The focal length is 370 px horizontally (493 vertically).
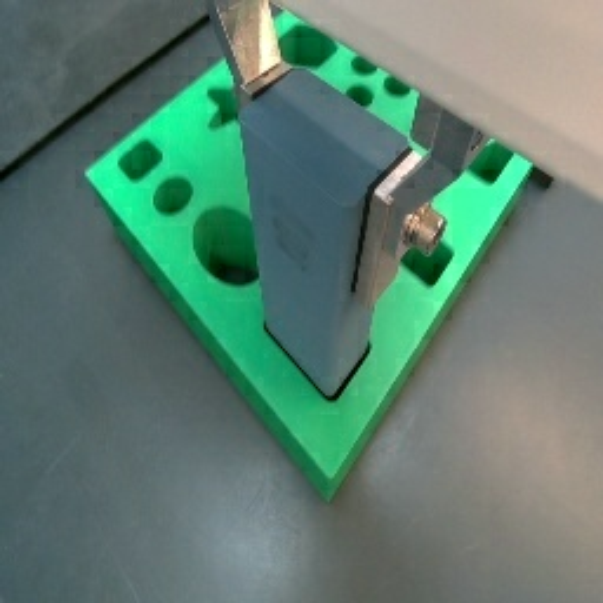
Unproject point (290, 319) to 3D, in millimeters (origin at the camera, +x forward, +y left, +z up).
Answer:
(172, 2, -5)

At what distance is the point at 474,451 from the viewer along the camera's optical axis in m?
0.220

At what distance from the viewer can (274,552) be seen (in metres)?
0.204

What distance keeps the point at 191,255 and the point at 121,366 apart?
8.4 centimetres

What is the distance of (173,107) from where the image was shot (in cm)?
28.5

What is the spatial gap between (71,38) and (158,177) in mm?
202

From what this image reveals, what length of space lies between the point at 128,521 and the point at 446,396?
202mm

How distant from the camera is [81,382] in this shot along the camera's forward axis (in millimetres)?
251

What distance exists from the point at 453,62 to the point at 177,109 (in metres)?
0.261

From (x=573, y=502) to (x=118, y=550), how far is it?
0.849ft

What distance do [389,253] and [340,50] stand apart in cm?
23.6

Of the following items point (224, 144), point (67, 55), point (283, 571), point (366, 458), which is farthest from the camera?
point (67, 55)

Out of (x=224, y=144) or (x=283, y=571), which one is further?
(x=224, y=144)

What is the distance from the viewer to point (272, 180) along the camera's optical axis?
12.7 centimetres

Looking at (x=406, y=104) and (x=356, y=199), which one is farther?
(x=406, y=104)

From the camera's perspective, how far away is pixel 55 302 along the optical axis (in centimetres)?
27.9

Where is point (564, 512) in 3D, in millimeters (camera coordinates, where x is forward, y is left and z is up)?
(205, -151, -88)

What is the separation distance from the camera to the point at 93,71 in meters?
0.366

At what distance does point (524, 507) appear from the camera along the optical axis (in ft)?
0.678

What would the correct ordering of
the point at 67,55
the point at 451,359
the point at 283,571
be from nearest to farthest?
the point at 283,571 < the point at 451,359 < the point at 67,55

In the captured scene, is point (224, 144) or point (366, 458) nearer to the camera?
point (366, 458)

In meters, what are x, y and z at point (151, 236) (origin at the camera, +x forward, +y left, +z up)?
(0.234, 0.091, 0.032)

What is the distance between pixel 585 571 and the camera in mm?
194
